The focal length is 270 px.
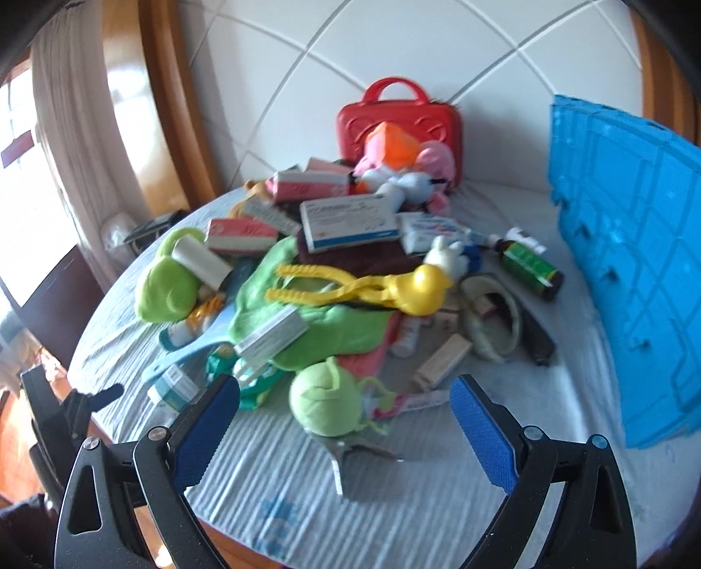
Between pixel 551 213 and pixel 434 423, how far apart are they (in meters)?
0.621

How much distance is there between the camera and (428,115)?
462mm

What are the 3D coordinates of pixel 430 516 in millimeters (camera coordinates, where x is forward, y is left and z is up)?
(175, -77, -196)

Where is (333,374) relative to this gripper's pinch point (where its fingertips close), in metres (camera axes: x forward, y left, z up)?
(0.085, 0.011, -0.025)

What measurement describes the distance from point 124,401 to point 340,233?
0.418m

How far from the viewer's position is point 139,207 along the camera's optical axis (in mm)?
1154

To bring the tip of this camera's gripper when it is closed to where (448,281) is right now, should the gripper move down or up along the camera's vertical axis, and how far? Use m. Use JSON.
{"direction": "up", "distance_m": 0.053}

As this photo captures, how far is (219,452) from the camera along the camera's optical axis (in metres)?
0.242

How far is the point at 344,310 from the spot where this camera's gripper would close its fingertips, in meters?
0.148

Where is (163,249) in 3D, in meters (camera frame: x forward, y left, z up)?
(0.398, 0.325, 0.089)

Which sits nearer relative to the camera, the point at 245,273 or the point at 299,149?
the point at 245,273

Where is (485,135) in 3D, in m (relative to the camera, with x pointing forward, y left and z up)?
(0.583, -0.395, 0.459)

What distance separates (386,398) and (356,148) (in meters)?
0.564

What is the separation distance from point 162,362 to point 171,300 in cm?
9.5

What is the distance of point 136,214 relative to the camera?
120.2cm

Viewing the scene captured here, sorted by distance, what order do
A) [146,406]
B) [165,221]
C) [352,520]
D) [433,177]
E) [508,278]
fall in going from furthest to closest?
[165,221]
[433,177]
[508,278]
[146,406]
[352,520]

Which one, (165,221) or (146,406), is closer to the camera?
(146,406)

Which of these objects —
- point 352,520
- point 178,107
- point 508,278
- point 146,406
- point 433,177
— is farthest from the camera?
point 178,107

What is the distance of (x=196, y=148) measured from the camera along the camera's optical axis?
0.748 metres

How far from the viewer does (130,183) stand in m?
1.073

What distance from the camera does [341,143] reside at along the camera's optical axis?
58.3 centimetres

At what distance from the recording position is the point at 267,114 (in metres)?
0.719

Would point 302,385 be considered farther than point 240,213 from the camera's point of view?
No

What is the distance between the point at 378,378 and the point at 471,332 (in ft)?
0.391

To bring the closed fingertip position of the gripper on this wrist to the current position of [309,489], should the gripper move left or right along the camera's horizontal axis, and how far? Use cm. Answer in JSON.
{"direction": "left", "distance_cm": 3.5}

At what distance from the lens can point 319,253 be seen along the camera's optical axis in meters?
0.338

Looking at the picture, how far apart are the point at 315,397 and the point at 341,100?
79.5 cm
